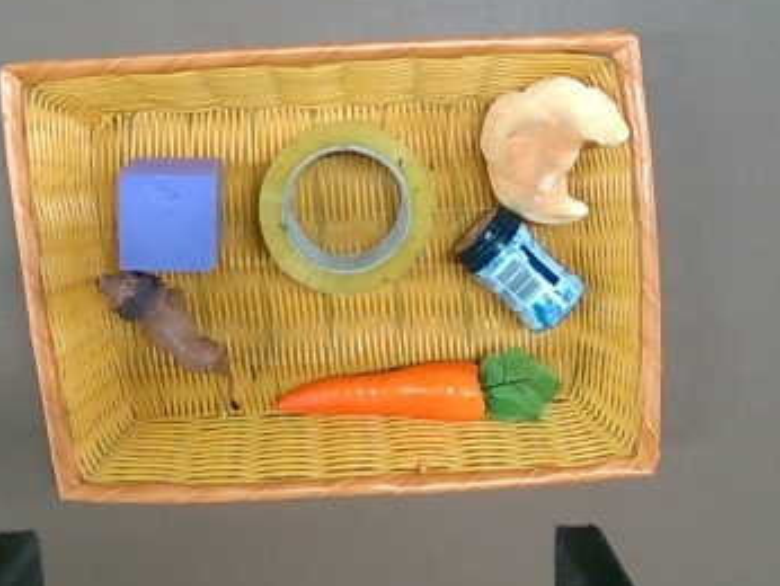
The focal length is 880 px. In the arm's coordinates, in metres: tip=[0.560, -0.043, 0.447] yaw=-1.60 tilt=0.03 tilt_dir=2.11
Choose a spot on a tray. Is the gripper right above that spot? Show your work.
Tray: pixel (309, 55)
Where the gripper would land: (350, 227)
Error right in the image ≈ -0.022 m
Error up in the image ≈ 0.113 m
Image right, in the arm's axes = (cos(yaw), sin(yaw)) = (cos(-1.60), sin(-1.60)) = (-0.029, -1.000)
Image up, in the arm's axes = (-sin(yaw), cos(yaw)) = (1.000, -0.029)
Move = error right × image right + error up × image up = -0.022 × (-0.029, -1.000) + 0.113 × (1.000, -0.029) = (0.114, 0.019) m
Target = tip + move = (0.560, -0.043) + (0.114, 0.019) = (0.674, -0.024) m
Length of the move = √(0.114² + 0.019²) = 0.116 m
Lined up (within 0.02 m)? 0.116 ≥ 0.02, so no
